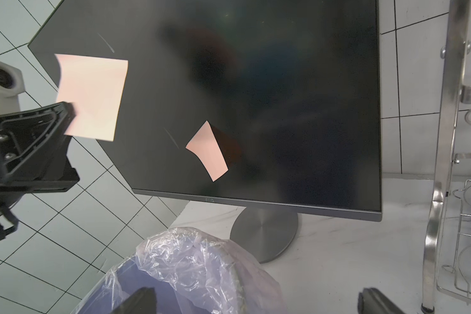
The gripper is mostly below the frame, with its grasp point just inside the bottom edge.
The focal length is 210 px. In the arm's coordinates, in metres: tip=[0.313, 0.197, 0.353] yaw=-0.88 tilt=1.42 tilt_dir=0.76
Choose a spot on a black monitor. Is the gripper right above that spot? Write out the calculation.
Black monitor: at (257, 61)
Where the gripper would land: below the image
Error right in the image ~ 0.018 m
Error up in the image ~ 0.213 m
Image right, in the arm's axes = (cos(yaw), sin(yaw)) = (cos(-0.88), sin(-0.88)) = (0.637, -0.771)
Image up, in the arm's axes = (-sin(yaw), cos(yaw)) = (0.771, 0.637)
Move = error right * image right + error up * image up = 0.018 * (0.637, -0.771) + 0.213 * (0.771, 0.637) = (0.176, 0.122) m
New position = tip + move = (0.313, 0.197) + (0.176, 0.122) = (0.489, 0.319) m
Length of the move = sqrt(0.176**2 + 0.122**2) = 0.214 m
Lined up (within 0.02 m)? 0.214 >= 0.02, so no
